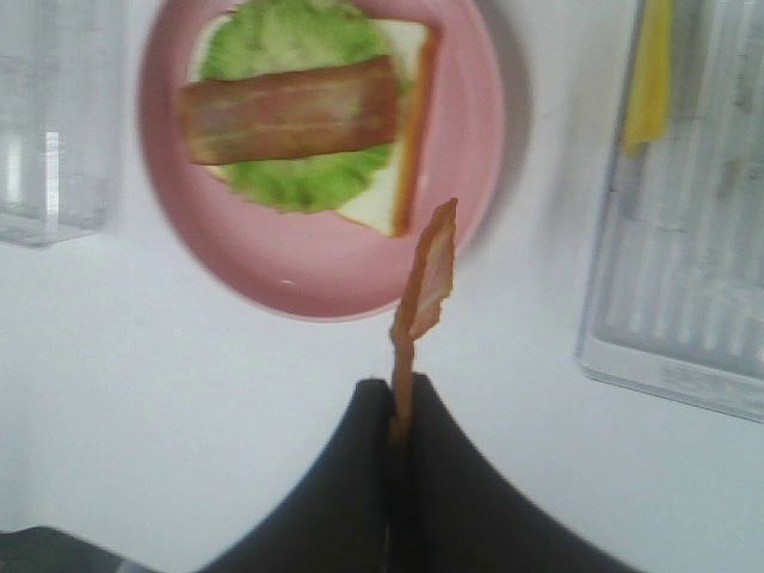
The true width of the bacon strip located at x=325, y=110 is 4.3 centimeters.
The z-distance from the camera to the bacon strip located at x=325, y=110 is 30.3 centimeters.
